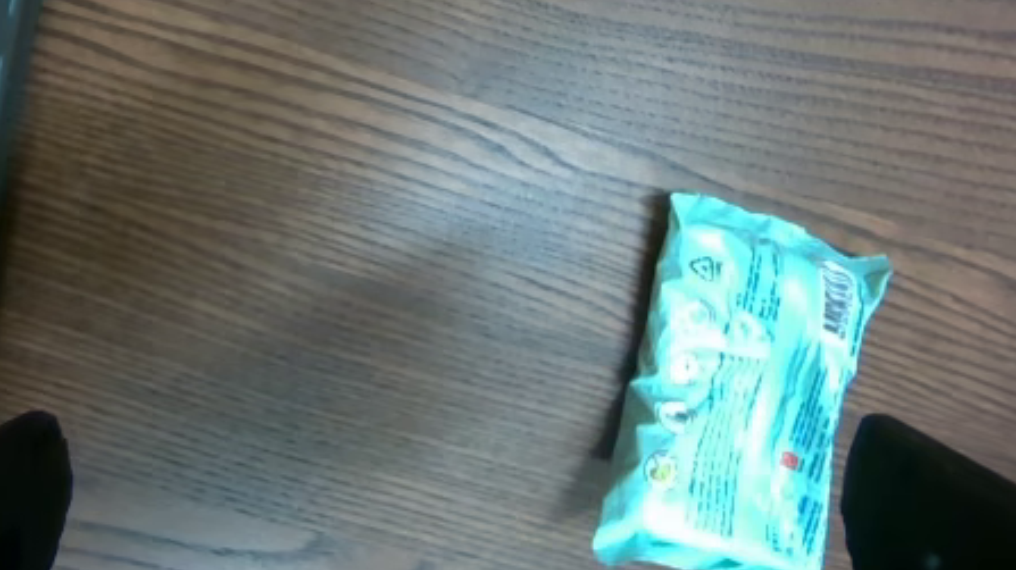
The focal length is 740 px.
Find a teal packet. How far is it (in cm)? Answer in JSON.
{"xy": [764, 305], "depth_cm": 25.0}
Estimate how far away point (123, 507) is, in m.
0.256
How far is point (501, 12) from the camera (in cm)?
26.6
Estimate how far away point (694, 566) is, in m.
0.243
